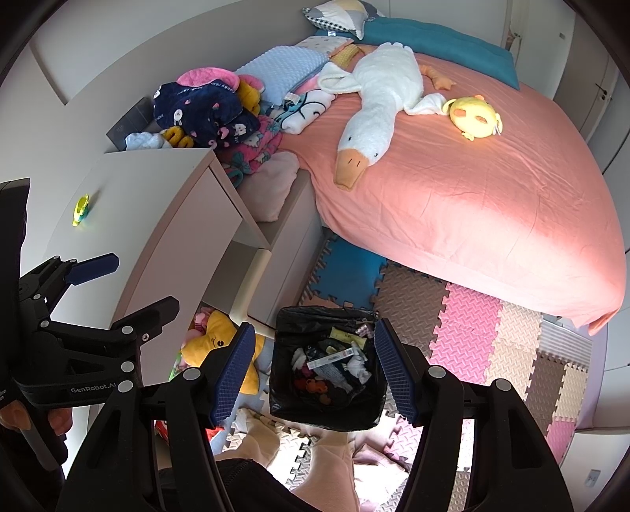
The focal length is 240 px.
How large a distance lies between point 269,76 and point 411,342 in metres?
1.101

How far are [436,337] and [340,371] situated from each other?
402 mm

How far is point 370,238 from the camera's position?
856 mm

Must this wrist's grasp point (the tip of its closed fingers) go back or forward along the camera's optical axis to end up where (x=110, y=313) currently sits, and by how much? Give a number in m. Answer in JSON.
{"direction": "forward", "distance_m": 0.097}

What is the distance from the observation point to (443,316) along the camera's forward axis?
865 millimetres

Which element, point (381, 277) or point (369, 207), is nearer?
point (369, 207)

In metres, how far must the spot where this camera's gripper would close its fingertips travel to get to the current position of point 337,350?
0.784

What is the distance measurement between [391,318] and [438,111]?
2.728 ft

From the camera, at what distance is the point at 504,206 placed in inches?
20.94

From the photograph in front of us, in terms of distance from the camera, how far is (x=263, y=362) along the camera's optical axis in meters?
0.917

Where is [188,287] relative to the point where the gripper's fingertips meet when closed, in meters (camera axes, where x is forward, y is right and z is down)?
(0.237, -0.214, 0.002)

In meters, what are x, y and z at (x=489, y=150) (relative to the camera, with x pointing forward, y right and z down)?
(0.610, 0.608, -0.398)

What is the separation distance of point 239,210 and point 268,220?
0.622 ft

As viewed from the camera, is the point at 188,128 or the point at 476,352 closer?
the point at 188,128

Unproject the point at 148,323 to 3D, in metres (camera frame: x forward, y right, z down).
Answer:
(0.116, -0.100, 0.035)

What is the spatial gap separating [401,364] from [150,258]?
31.9 centimetres

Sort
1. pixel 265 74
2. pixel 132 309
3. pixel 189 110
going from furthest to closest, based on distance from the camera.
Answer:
pixel 265 74 → pixel 189 110 → pixel 132 309

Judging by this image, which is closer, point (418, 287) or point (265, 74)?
point (265, 74)

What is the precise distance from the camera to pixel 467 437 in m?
0.640

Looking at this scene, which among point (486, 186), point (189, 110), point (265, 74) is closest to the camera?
point (189, 110)

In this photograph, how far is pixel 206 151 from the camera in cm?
31.2

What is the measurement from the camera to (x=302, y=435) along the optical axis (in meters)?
0.755

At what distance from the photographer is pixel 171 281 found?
32.3 centimetres

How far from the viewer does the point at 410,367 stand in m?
0.082

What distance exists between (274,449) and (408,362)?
0.806m

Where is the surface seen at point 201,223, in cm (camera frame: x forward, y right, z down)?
(35.4, -18.3, -6.6)

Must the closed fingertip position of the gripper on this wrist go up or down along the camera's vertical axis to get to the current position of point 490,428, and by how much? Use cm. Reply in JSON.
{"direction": "down", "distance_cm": 1.7}
